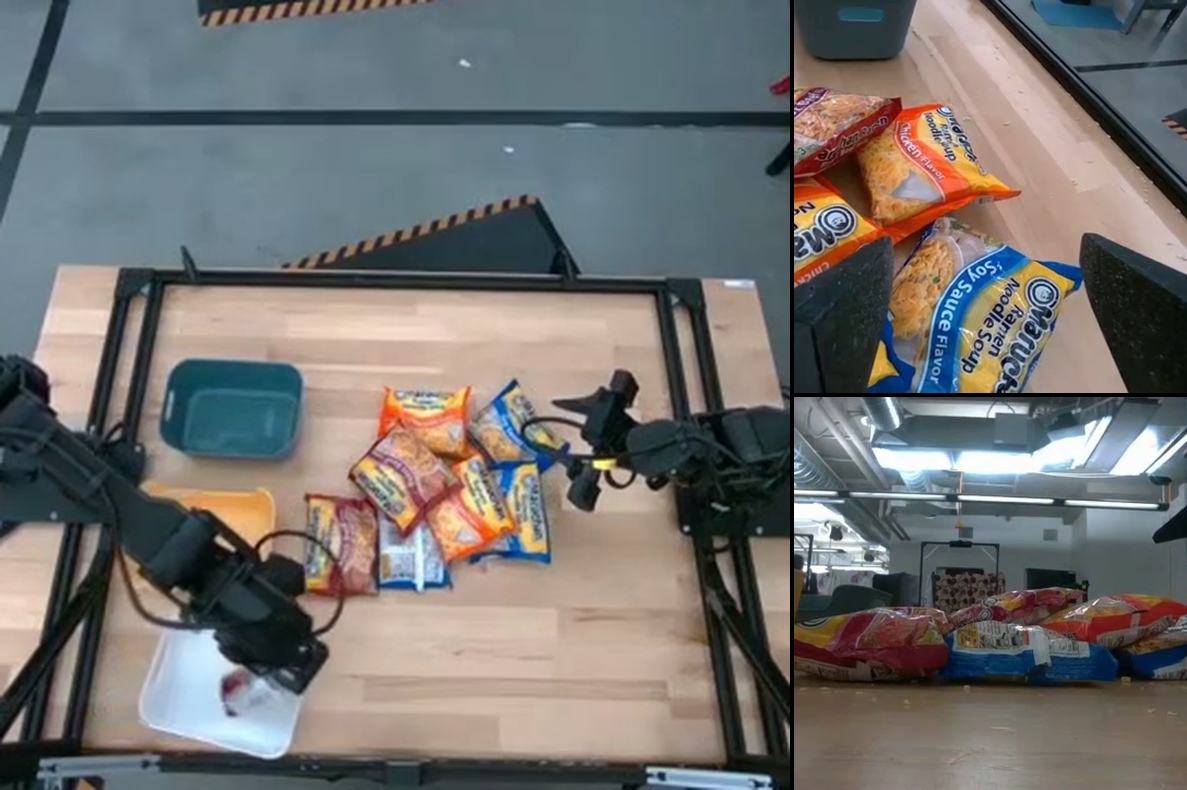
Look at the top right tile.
Distance, please: fingertips to the blue soy sauce packet at (985, 311). (in mm) Leave out the unit.
Answer:
106
how far ahead of the gripper tips is the orange chicken packet at (921, 164) along its axis
(in mm) Leave out the unit.
Answer:
158
What's the lateral misalignment of the orange chicken packet at (921, 164) relative to the jaws (mm)? Leave out the unit. Positive means left.
Answer:
34
